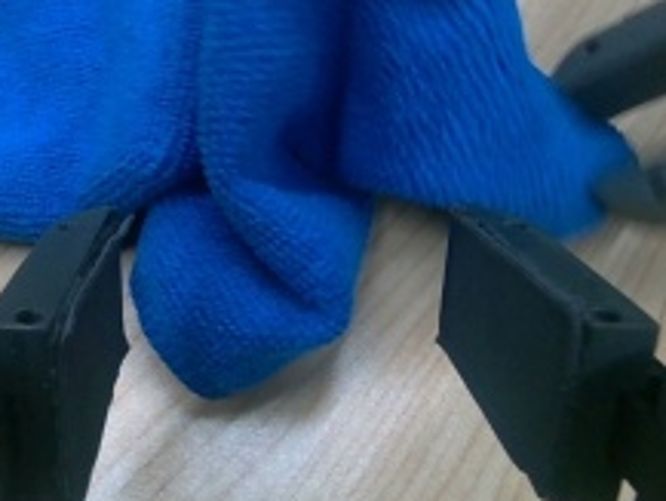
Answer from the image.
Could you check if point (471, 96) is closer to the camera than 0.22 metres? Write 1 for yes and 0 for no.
1
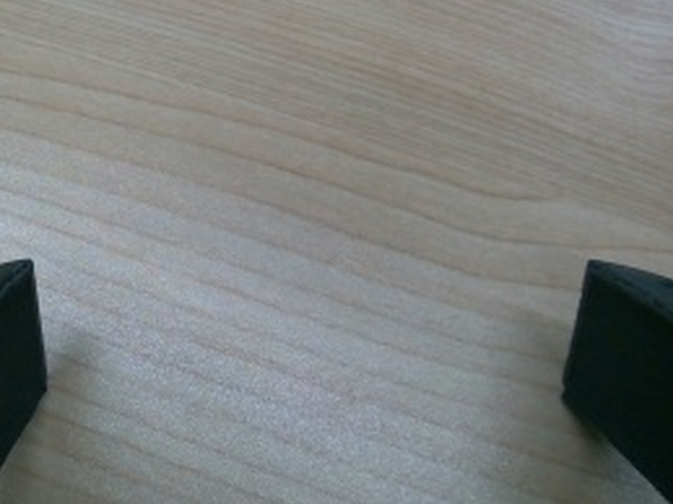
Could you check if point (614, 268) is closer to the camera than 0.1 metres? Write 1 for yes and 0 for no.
1
